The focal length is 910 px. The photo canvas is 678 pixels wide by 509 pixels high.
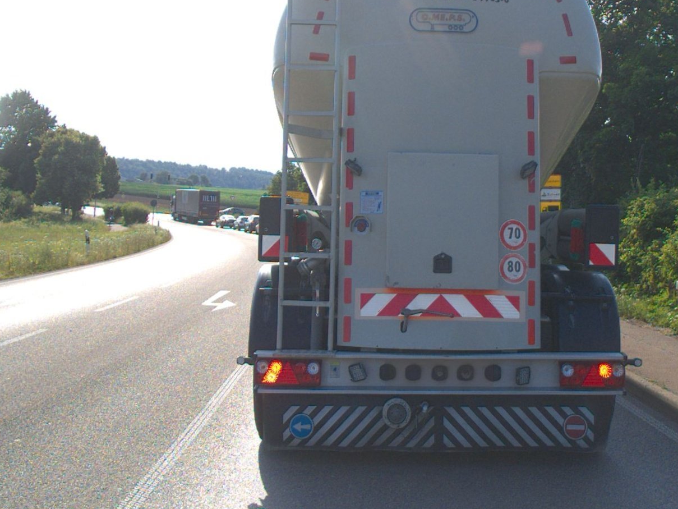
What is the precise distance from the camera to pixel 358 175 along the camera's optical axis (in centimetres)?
607

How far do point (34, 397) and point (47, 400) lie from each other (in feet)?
1.05

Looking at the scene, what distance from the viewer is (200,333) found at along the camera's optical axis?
13091 mm

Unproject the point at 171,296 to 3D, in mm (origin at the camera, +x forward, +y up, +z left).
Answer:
(19243, -832, 3476)

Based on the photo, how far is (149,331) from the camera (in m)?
13.2

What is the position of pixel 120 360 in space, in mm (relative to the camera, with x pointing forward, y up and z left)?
(10414, -1131, 2440)

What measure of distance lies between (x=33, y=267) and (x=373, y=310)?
22.6 meters

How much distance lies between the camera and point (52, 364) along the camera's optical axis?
10022 mm

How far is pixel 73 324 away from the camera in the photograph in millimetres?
13881

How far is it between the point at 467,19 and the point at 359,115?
958 millimetres

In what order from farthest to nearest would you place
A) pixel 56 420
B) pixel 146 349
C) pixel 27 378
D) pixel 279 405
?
pixel 146 349
pixel 27 378
pixel 56 420
pixel 279 405

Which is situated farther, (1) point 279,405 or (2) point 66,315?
(2) point 66,315

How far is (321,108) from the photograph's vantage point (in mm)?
6578

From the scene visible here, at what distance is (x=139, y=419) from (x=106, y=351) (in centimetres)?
391

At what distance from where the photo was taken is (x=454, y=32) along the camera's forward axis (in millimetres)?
6042

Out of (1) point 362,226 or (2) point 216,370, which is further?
(2) point 216,370

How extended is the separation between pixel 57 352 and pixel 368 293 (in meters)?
6.21

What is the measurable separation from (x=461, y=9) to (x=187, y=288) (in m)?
16.5

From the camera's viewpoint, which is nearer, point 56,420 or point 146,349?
point 56,420

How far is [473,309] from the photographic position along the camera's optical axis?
228 inches

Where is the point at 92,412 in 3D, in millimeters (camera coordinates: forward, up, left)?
(7622, -1228, 2010)

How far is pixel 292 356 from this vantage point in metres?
5.99

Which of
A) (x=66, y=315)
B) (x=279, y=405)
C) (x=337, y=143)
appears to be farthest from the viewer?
(x=66, y=315)
